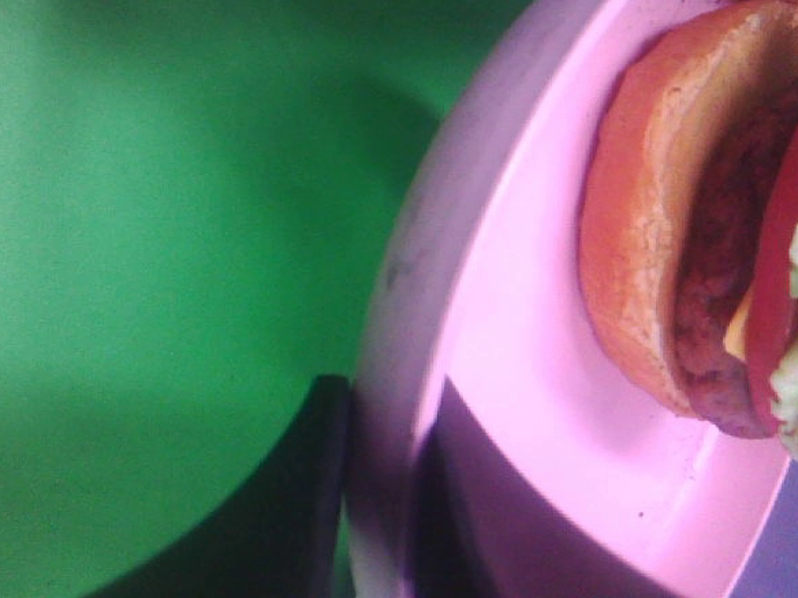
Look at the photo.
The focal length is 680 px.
Question: Vertical offset of the pink plate near <462, 291> w.r.t. gripper axis, tool frame. Give it in centimetres. A rough figure will do. Leave out the unit. Positive means down.
Answer: -4

Question: Compared with the jaws, is the pink plate near <462, 291> on the left or the right?
Answer: right

Question: How far forward is the burger near <698, 223>, measured from the fingertips along where the gripper points? Give it in centimetres. A rough figure will do. Leave out the unit.
Answer: 4

Question: sideways + vertical offset from gripper axis to the burger near <698, 223>
Give it in centimetres. A rough figure will do. Leave out the unit. Positive means left and down.
Answer: (-7, -2)

